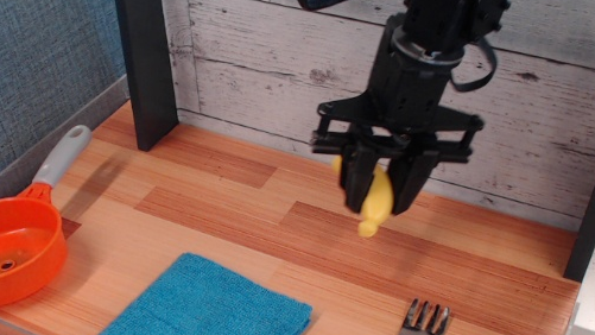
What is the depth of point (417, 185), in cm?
44.3
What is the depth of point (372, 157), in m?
0.422
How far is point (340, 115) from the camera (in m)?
0.407
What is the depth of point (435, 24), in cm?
37.2
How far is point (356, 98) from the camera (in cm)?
42.4
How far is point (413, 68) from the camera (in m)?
0.388
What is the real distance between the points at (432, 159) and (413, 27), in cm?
8.1
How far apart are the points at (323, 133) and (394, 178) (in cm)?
6.8
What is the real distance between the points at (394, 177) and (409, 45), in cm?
9.9
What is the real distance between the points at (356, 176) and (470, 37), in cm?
10.0
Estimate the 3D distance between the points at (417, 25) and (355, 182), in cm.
9.7
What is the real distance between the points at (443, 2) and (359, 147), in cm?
9.1
